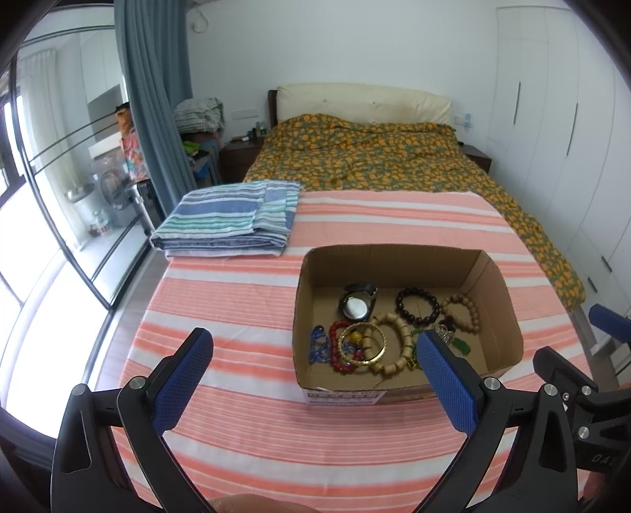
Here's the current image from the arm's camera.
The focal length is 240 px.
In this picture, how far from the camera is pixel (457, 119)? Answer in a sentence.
The distance between the camera and pixel (457, 119) comes out to 186.6 cm.
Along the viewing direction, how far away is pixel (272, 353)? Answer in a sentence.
In this image, the depth of pixel (272, 353) is roughly 32.1 cm.
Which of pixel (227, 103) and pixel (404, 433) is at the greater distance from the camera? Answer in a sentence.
Checking pixel (227, 103) against pixel (404, 433), the farther from the camera turns out to be pixel (227, 103).
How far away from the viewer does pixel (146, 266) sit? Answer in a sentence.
From the lens, pixel (146, 266) is about 155.3 cm away.
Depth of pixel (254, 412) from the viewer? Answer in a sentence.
The range from the camera to pixel (254, 412) is 25.9 cm.
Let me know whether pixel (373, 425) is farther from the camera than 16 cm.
Yep.
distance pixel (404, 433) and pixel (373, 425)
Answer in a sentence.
The direct distance between pixel (404, 433) and pixel (373, 425) works out to 4.2 cm.
